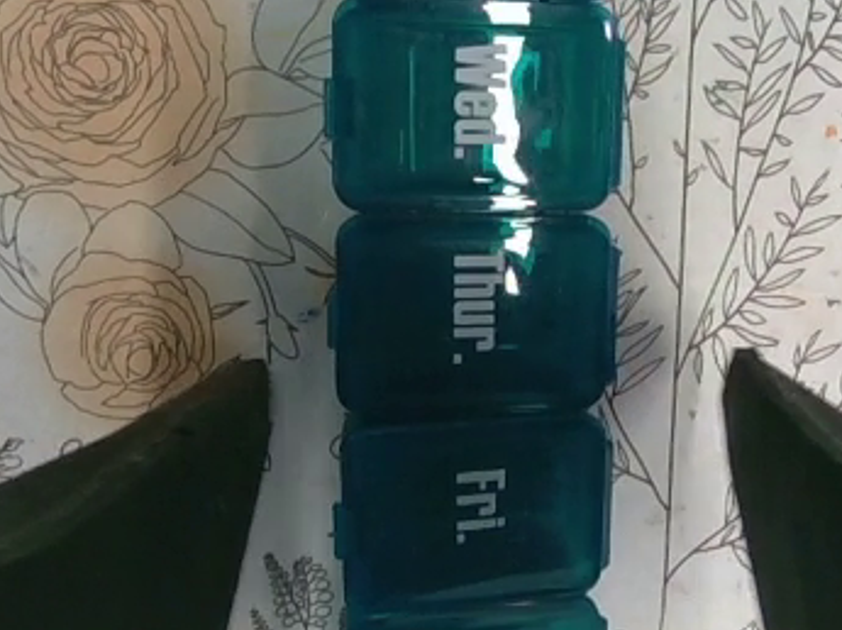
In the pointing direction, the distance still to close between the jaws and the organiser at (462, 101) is 0.016 meters.
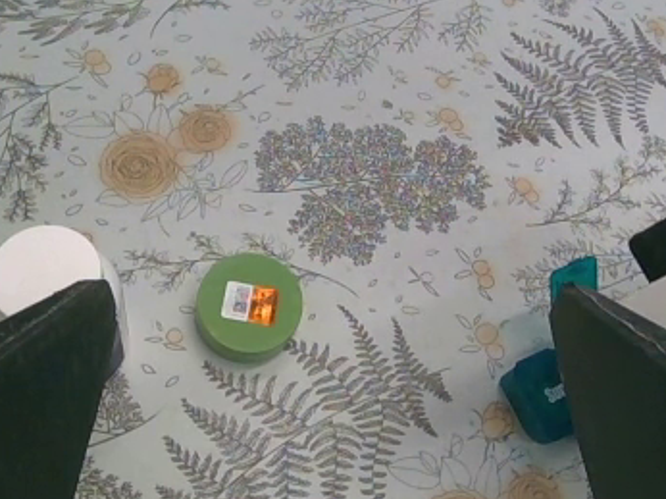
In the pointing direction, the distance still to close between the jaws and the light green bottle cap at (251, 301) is 0.109 meters.
